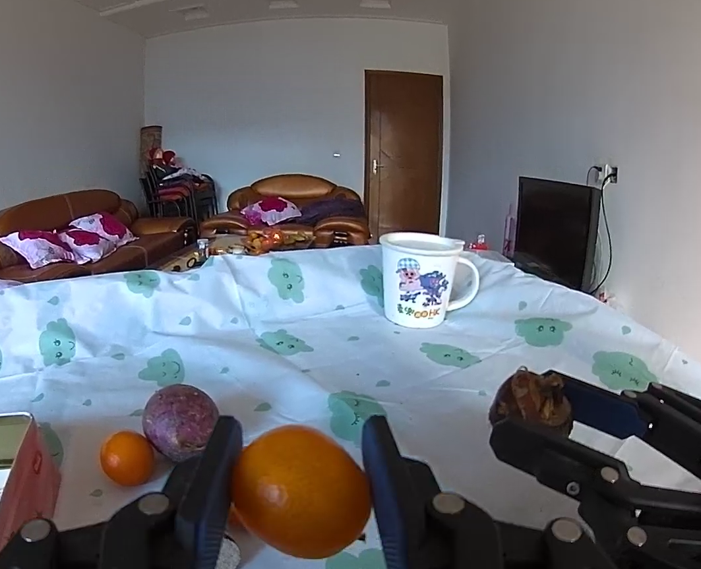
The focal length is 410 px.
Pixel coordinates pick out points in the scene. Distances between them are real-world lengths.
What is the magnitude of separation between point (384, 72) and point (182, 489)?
476.4cm

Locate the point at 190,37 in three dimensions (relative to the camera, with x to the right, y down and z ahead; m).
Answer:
(-1.783, -3.022, 3.902)

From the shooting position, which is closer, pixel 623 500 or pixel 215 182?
pixel 623 500

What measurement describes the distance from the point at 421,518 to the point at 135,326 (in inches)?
15.96

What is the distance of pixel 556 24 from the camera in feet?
5.612

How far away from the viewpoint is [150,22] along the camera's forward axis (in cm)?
340.6

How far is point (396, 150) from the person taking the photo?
4.385 meters

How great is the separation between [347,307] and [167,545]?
0.448 m

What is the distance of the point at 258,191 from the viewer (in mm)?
4033

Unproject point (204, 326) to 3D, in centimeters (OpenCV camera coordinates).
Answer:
(-16.0, 4.5, 42.2)

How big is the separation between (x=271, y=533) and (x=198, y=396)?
160 mm

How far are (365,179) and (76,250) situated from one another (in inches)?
123.03

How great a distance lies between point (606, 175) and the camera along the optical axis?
146.3cm

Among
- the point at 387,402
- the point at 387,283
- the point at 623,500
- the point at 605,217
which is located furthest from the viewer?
the point at 605,217

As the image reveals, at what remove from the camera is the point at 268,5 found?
350.9 cm

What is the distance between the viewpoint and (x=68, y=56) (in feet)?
8.443

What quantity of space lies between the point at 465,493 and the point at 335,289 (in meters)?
0.337

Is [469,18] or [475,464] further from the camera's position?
[469,18]

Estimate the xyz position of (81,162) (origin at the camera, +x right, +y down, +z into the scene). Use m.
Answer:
(-2.442, -1.217, 3.029)

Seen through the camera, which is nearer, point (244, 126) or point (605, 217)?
point (605, 217)

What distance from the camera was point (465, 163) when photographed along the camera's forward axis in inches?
150.46

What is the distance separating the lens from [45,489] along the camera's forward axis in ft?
0.520

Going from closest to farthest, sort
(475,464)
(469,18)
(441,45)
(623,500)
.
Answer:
1. (623,500)
2. (475,464)
3. (469,18)
4. (441,45)
